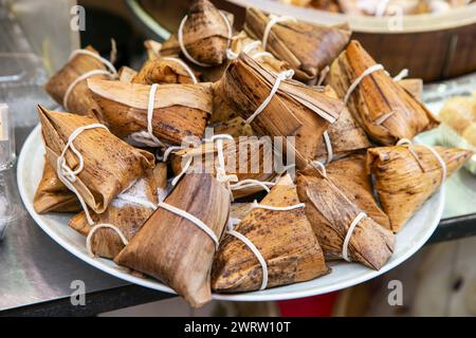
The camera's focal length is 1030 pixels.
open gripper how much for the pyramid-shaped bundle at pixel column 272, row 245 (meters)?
About 0.091m
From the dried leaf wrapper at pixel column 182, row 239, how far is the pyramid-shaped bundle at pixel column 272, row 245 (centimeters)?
About 7.6cm
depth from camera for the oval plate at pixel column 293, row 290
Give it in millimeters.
About 797mm
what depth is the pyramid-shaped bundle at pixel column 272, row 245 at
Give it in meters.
About 0.805m
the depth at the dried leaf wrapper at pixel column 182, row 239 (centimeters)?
About 77.4cm
